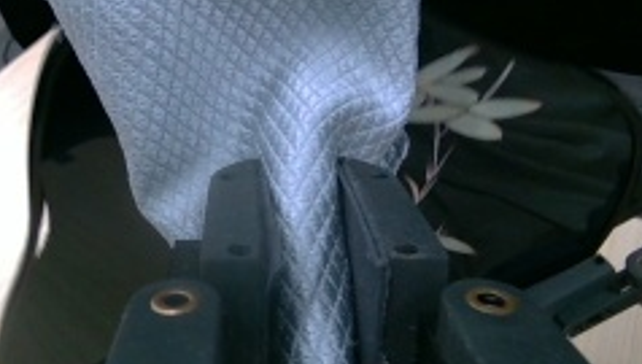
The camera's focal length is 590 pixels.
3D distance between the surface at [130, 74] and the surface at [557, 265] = 150 mm
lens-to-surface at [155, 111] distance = 97 mm
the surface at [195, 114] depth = 98 mm
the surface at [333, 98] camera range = 99 mm
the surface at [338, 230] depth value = 94 mm
